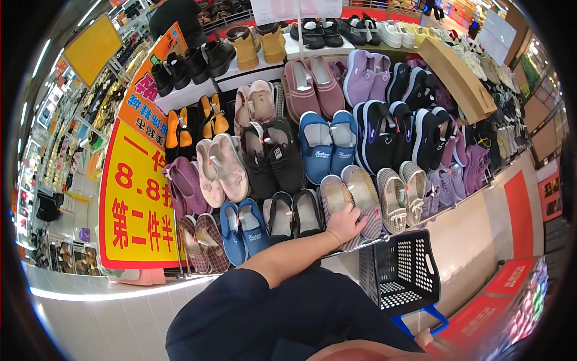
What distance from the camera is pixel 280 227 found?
596mm

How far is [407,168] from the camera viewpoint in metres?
0.49

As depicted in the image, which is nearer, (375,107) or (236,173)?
(375,107)

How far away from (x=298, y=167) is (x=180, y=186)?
433 mm

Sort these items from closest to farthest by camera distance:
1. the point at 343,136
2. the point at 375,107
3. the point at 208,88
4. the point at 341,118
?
the point at 375,107
the point at 341,118
the point at 343,136
the point at 208,88

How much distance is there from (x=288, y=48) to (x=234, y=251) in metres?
0.81

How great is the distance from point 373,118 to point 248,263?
0.51 m

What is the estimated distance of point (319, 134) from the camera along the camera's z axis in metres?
0.57

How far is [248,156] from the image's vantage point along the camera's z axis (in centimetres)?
52.9

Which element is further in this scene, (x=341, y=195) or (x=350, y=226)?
(x=341, y=195)

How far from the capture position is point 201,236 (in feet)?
1.92

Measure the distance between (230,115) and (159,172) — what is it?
386mm

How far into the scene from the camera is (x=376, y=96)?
22.89 inches

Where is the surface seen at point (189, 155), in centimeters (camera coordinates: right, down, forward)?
(-50.5, -12.1, 79.8)

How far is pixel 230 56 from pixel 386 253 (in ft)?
5.15

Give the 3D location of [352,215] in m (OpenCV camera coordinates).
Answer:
(0.169, 0.100, 0.499)

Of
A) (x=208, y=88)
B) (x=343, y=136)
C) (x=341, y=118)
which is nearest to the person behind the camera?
(x=341, y=118)

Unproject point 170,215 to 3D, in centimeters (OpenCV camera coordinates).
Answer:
(-50.1, 14.5, 62.6)

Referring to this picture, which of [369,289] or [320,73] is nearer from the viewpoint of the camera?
[320,73]

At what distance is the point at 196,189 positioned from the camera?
0.61 m

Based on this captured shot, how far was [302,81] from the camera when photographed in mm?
564

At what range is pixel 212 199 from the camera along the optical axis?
589 millimetres

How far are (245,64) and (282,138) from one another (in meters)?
0.34
